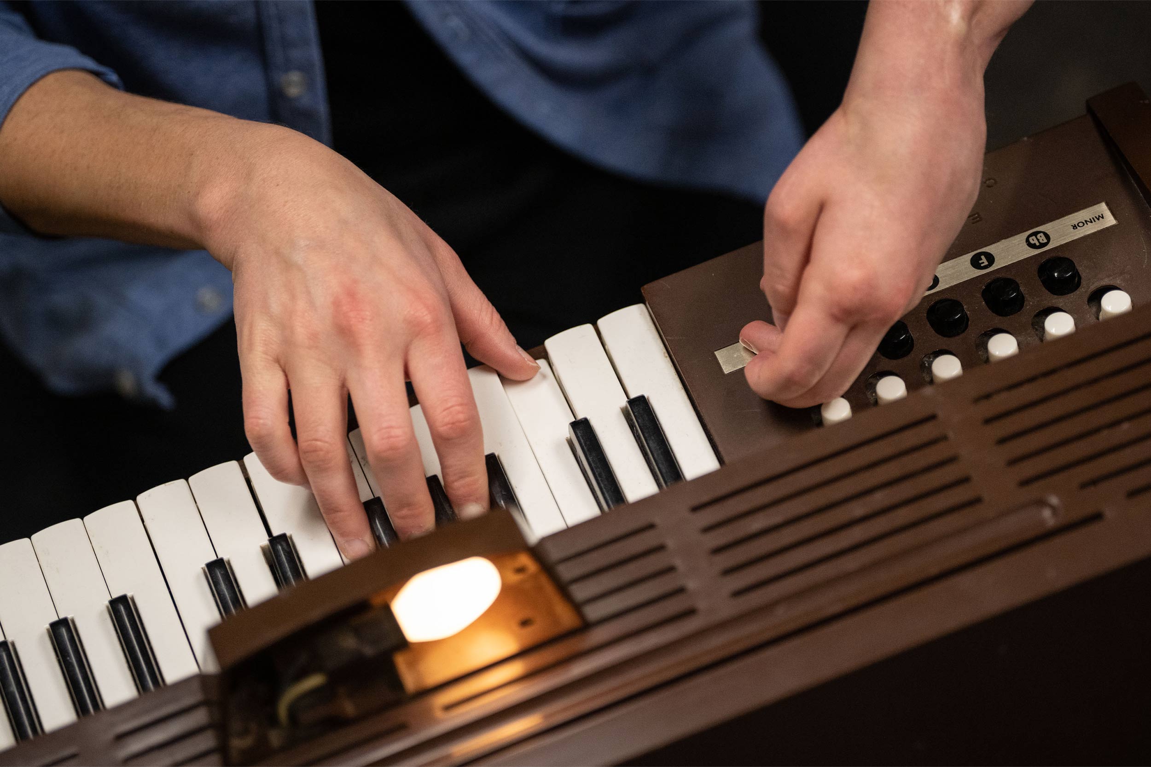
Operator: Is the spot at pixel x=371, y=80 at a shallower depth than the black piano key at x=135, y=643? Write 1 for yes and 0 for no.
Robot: 0
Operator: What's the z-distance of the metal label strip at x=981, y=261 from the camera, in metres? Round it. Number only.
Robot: 0.52
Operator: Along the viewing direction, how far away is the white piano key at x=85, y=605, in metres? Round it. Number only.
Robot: 0.52
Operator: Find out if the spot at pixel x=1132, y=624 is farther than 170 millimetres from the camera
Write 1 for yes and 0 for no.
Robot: 1
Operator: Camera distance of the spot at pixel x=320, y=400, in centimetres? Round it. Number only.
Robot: 50
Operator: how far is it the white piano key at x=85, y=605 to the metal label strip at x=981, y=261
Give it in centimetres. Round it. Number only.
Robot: 39
